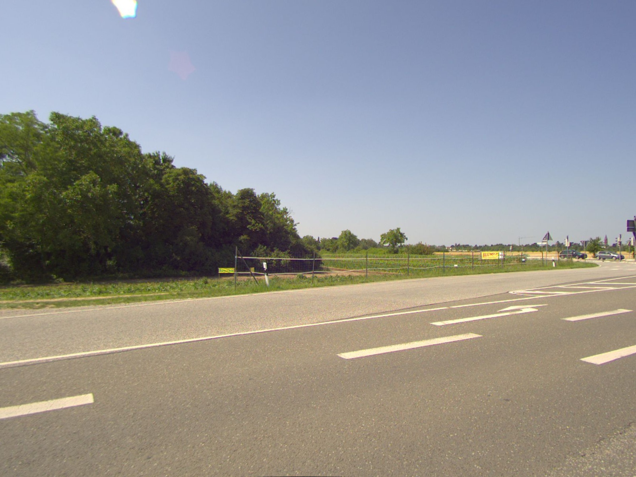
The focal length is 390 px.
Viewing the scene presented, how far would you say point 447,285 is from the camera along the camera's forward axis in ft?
49.0

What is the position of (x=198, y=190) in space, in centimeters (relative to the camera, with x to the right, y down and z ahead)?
(-1378, -536, 4476)

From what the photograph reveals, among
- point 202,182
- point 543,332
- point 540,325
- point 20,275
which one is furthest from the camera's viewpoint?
point 202,182

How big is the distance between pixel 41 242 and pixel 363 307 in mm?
33987

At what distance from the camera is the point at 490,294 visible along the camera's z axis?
11.7 meters

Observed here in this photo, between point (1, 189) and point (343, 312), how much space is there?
115 feet

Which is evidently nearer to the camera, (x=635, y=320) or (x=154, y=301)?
(x=635, y=320)

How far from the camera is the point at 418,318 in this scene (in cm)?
760

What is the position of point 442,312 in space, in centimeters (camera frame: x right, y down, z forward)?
(262, 150, 837)

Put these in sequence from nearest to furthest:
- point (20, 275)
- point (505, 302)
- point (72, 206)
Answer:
point (505, 302) < point (72, 206) < point (20, 275)

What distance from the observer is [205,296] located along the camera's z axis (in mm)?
11464

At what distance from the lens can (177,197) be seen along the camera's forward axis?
142ft

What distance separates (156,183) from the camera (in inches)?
1788

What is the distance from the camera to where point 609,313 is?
8807 mm

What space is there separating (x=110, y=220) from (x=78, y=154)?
24.1 feet

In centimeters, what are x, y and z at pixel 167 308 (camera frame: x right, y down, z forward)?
(-351, 156, 896)

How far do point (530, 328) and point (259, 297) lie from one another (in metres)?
6.78

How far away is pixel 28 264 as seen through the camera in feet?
117

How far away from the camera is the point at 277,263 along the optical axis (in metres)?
48.3

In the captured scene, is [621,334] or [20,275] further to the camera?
[20,275]

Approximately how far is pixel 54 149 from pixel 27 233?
717 centimetres

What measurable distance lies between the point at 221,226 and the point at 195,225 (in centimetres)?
415

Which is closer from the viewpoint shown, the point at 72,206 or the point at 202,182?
the point at 72,206
